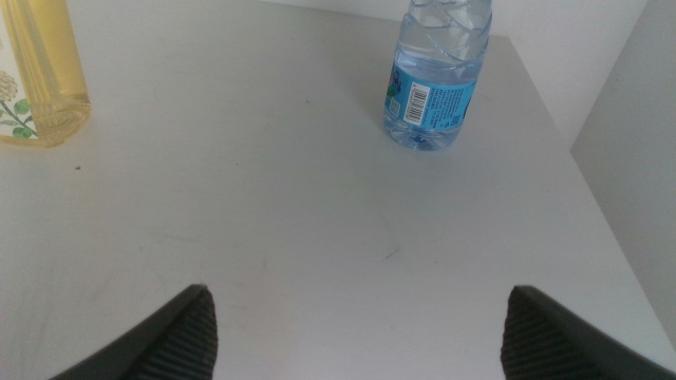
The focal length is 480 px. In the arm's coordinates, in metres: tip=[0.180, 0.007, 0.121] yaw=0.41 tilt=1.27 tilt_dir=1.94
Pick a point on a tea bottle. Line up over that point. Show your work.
Tea bottle: at (38, 73)
Where the gripper would land: below the picture
Gap right in the picture: about -0.198 m
Gap up in the picture: about 0.218 m
Picture right, in the arm's axes = (cos(yaw), sin(yaw)) = (cos(0.41), sin(0.41)) = (0.917, 0.399)
Picture up, in the arm's axes = (-sin(yaw), cos(yaw)) = (-0.399, 0.917)
Move = gap right * picture right + gap up * picture up = -0.198 * (0.917, 0.399) + 0.218 * (-0.399, 0.917) = (-0.269, 0.121) m
Goal = tip + move = (0.180, 0.007) + (-0.269, 0.121) = (-0.089, 0.128) m
Distance to move = sqrt((-0.269)^2 + 0.121^2) = 0.295 m
Lined up before the move (within 0.02 m)? 0.295 >= 0.02, so no
